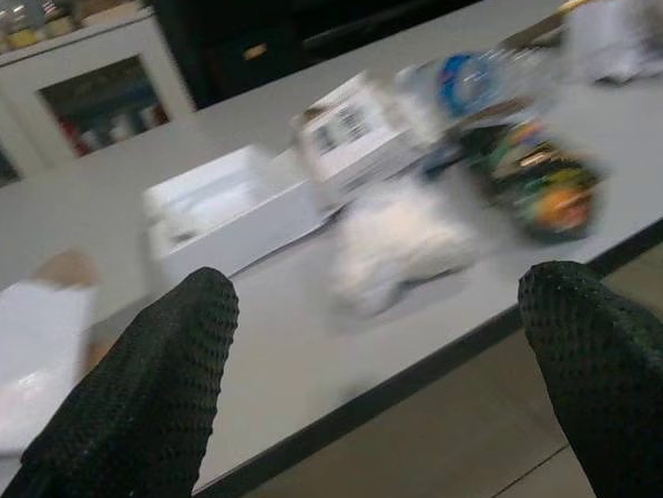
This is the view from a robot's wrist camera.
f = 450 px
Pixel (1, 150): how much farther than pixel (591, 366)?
0.96 m
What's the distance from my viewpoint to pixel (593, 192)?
0.22 m
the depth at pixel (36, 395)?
0.22 m
